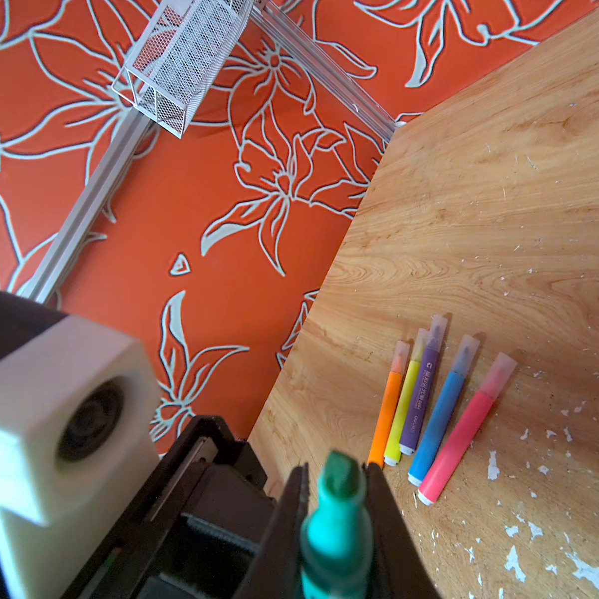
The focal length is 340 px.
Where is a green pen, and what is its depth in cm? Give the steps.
Pixel: (338, 523)
Endpoints: (302, 524), (371, 524)
Apparent span = 371 - 302 = 69 px
Physical span ~ 1.4 cm
Distance from the camera = focal length * physical span / apparent span = 340 * 1.4 / 69 = 6.9 cm
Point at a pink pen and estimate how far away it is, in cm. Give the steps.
Pixel: (459, 441)
Endpoints: (423, 501), (509, 357)
Apparent span = sqrt((509 - 423)**2 + (501 - 357)**2) = 168 px
Physical span ~ 13.2 cm
Distance from the camera = focal length * physical span / apparent span = 340 * 13.2 / 168 = 26.7 cm
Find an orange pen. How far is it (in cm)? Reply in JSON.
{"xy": [386, 415], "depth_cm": 35.5}
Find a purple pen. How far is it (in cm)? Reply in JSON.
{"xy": [420, 399], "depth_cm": 33.2}
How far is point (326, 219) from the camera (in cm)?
75.5
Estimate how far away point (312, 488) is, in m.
0.419
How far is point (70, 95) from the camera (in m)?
0.552
